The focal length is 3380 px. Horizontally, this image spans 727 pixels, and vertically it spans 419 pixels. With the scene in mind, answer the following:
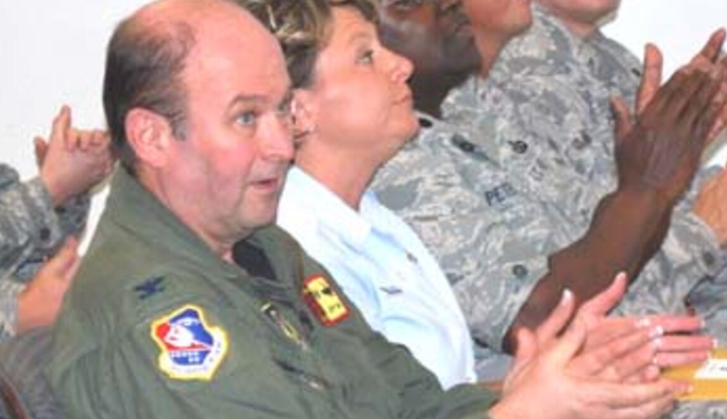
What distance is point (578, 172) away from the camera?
5826 millimetres

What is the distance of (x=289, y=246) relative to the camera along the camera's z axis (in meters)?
4.07

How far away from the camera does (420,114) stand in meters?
5.22

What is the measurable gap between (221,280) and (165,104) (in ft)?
0.75

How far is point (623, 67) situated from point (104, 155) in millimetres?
1012

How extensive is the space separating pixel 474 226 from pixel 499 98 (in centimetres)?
67

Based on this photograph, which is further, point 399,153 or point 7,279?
point 7,279

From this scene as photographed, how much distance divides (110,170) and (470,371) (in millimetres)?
1931

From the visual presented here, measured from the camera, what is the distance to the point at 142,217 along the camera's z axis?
142 inches

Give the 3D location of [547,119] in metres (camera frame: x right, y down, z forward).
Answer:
(0.32, -0.16, 5.84)

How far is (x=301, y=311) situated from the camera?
3.88 m

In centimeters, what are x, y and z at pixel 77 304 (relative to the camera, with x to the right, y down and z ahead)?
(-29, 10, 345)

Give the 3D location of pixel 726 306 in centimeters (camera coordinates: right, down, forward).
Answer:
(67, 18, 626)

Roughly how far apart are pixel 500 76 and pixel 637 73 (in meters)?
0.73

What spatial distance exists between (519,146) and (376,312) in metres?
1.08

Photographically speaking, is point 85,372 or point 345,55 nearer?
point 85,372

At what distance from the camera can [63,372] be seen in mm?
3365

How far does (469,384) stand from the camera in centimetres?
445

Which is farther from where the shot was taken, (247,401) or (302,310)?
(302,310)

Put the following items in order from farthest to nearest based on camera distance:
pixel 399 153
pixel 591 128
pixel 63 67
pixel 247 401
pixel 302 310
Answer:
pixel 63 67 → pixel 591 128 → pixel 399 153 → pixel 302 310 → pixel 247 401

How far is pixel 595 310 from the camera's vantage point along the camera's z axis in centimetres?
378

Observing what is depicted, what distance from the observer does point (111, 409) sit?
3.32m

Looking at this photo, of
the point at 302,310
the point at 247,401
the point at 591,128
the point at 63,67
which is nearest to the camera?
the point at 247,401
